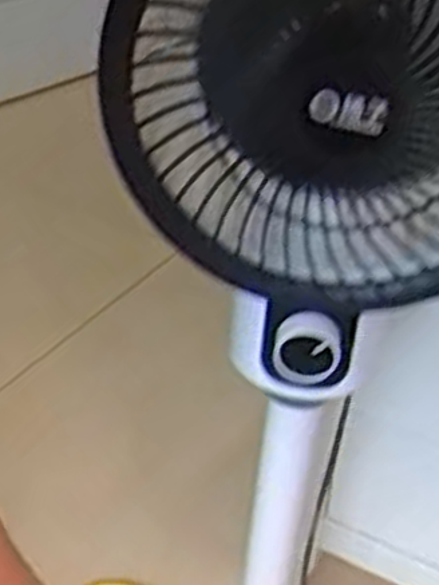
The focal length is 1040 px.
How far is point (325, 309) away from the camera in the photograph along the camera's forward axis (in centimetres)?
56.3

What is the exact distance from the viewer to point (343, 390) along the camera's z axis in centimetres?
61.1

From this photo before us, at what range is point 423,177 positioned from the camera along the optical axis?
0.49 m

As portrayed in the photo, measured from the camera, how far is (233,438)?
3.357 feet

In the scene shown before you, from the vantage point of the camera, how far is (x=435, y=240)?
0.51 meters

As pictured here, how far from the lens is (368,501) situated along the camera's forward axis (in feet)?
3.15

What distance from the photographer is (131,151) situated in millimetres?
514

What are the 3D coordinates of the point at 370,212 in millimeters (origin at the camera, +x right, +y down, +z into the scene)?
(71, -37, 502)

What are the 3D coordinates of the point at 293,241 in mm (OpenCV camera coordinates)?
(37, -24, 525)

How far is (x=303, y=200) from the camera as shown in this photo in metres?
0.52

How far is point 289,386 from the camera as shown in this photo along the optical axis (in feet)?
2.03

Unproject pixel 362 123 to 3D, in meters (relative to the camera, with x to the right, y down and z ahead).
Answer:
(0.063, -0.073, 0.473)

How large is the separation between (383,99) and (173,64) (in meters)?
0.11
